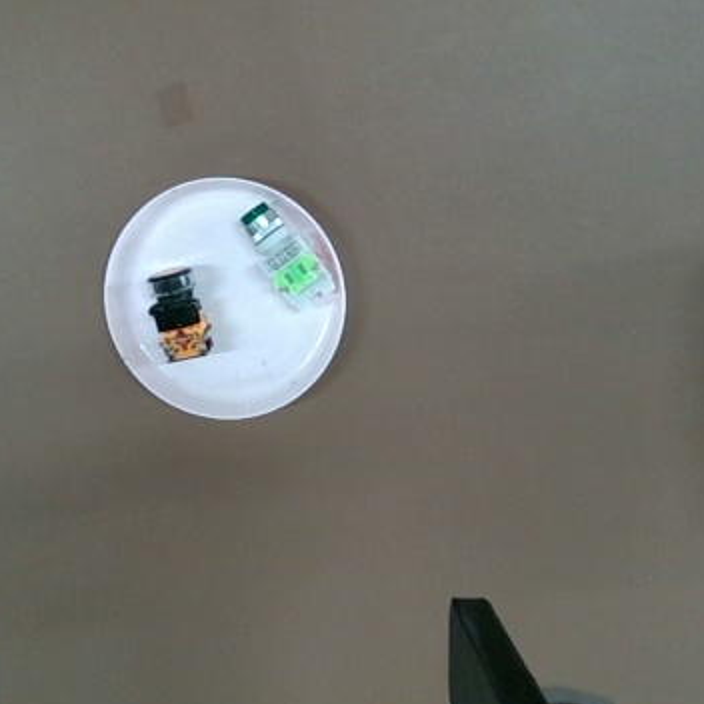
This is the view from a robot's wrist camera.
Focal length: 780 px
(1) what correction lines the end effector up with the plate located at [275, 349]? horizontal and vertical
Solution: 1.0cm right and 0.7cm up
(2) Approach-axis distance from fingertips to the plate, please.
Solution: About 43.4cm
